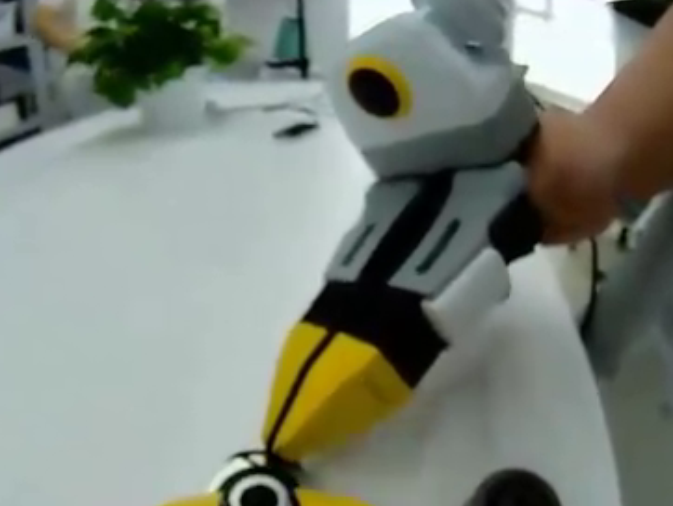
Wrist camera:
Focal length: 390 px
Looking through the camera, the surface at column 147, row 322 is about 0.213m away.
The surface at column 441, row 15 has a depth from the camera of 0.131m.
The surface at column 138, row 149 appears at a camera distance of 0.606m.
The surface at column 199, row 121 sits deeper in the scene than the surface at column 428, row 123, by 0.630m.
